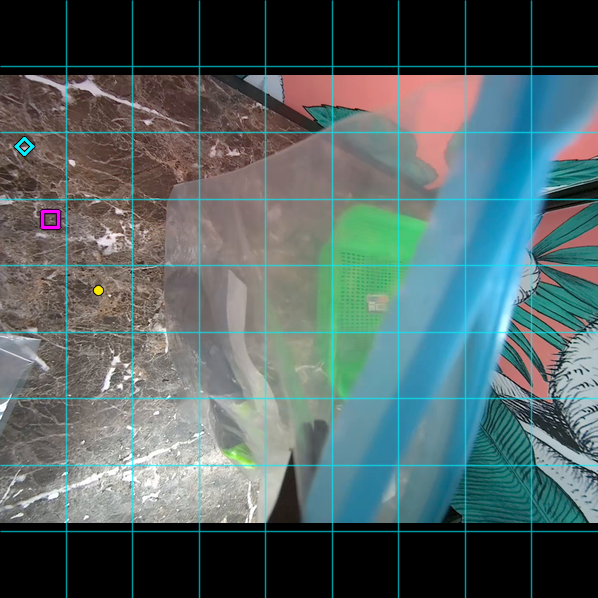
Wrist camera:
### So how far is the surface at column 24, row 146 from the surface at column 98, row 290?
153 mm

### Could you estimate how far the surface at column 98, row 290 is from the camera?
302 mm

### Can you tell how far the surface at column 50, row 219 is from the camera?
283 mm

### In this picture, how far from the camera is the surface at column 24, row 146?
272 mm

